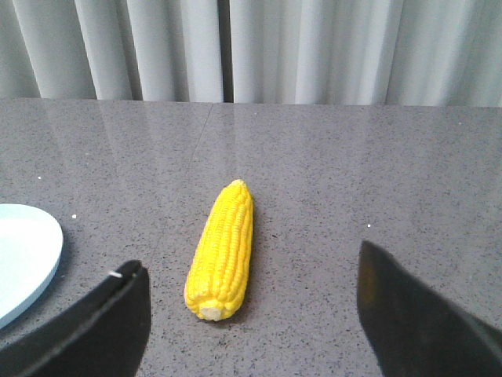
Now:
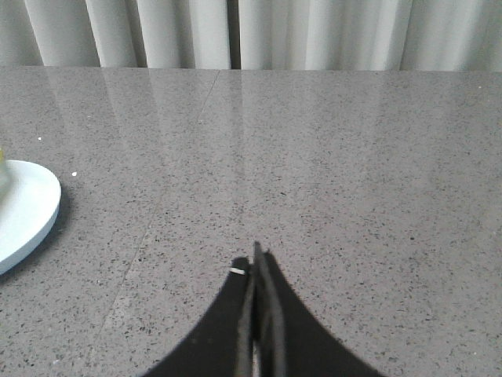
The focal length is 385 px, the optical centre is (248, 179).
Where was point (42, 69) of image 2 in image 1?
[40, 101]
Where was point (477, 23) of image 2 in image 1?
[457, 62]
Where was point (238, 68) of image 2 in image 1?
[231, 102]
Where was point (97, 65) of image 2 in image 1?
[94, 97]
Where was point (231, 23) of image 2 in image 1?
[224, 59]
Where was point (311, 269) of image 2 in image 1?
[301, 315]
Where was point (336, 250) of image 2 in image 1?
[325, 295]
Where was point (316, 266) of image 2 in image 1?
[306, 313]
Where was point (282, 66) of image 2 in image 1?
[273, 99]
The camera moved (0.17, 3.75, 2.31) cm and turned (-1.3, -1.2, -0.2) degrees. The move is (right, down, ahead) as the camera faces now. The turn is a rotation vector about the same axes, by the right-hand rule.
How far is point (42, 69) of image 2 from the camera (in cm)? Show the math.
Same point in image 1: (40, 101)
Lens distortion: small
With the camera's turn undone = (40, 101) rotated by (1.3, 1.2, 0.2) degrees = (50, 92)
Disparity in y = 92 - 69 = 23 px
Pixels from centre = 92 - 179 = -87 px
Depth = (focal length * move down - pixels from centre * move ahead) / disparity = (385 * 3.75 - (-87) * 2.31) / 23 = (1443.75 - (-200.97)) / 23 = 1644.72 / 23 = 71.5 cm
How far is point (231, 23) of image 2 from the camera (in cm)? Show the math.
Same point in image 1: (224, 59)
Lens distortion: small
With the camera's turn undone = (224, 59) rotated by (1.3, 1.2, 0.2) degrees = (232, 49)
Disparity in y = 49 - 23 = 26 px
Pixels from centre = 49 - 179 = -130 px
Depth = (focal length * move down - pixels from centre * move ahead) / disparity = (385 * 3.75 - (-130) * 2.31) / 26 = (1443.75 - (-300.3)) / 26 = 1744.05 / 26 = 67.1 cm
